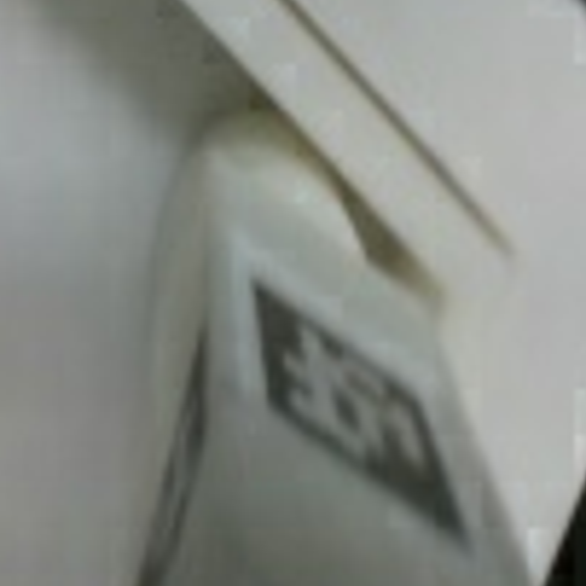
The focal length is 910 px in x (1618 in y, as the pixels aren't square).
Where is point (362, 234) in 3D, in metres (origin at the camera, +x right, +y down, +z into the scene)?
(0.010, -0.005, 0.134)

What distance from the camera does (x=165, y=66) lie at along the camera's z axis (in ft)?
0.48

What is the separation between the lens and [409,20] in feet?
0.41

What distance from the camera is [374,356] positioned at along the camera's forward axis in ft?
0.37

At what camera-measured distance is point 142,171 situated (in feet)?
0.49

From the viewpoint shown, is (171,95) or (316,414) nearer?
(316,414)

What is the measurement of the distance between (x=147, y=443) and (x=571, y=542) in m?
0.08

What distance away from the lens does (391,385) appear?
109 millimetres

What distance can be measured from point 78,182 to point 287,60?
0.138ft

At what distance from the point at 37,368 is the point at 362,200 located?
0.06 metres

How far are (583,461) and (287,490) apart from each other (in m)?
0.07

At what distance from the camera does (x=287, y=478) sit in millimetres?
83

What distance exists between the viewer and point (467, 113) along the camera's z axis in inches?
5.04

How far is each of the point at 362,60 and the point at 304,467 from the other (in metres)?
0.05

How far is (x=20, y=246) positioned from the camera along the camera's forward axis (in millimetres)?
148

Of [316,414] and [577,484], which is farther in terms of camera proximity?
[577,484]

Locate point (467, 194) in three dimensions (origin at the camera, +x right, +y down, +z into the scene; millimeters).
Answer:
(25, -8, 130)

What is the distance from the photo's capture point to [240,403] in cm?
8.9

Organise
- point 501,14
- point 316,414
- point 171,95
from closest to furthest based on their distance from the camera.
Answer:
1. point 316,414
2. point 501,14
3. point 171,95

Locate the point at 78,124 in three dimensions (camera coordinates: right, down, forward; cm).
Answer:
(-3.5, -1.5, 14.6)

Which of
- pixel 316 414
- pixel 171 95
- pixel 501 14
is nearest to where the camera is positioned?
pixel 316 414

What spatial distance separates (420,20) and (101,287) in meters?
0.06

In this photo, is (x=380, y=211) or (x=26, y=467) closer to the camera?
(x=380, y=211)
